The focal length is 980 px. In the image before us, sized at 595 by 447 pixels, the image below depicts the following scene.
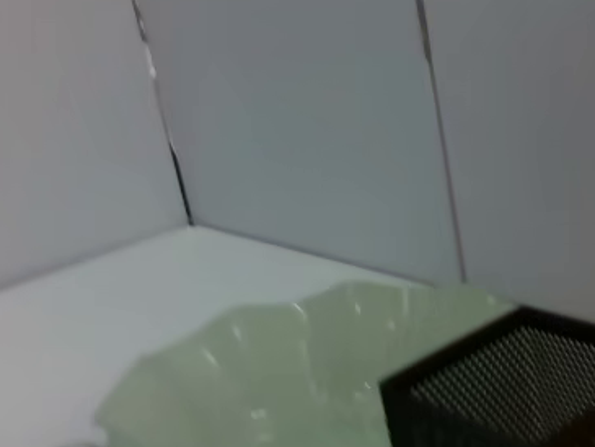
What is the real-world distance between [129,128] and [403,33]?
0.393m

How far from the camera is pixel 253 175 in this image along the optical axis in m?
0.876

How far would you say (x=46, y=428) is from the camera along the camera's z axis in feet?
2.021

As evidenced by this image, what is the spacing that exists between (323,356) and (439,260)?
0.161m

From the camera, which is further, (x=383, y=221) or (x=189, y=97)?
(x=189, y=97)

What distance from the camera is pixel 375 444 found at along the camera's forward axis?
0.507 metres

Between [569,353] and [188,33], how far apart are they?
61.2 cm

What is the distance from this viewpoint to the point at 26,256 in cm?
92.6

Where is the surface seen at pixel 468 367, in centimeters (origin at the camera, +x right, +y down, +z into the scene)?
(6.1, 5.2, 34.9)

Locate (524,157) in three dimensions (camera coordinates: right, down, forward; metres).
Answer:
(0.137, -0.040, 0.590)

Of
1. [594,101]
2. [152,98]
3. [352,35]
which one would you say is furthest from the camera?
[152,98]

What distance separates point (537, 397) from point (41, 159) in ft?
2.138

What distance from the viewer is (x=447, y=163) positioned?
650mm

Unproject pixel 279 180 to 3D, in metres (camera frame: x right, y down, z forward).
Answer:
(-0.015, -0.037, 0.841)

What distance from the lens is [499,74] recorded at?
0.585 m

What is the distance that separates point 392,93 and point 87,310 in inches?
12.38

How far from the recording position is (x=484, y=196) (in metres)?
0.631

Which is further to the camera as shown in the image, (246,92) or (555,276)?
(246,92)

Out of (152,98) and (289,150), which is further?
(152,98)

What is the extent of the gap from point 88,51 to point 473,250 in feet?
1.471

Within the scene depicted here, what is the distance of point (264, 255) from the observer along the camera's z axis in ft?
2.825

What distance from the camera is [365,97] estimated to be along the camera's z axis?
0.701m

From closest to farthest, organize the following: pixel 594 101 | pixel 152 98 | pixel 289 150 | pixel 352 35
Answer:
pixel 594 101
pixel 352 35
pixel 289 150
pixel 152 98
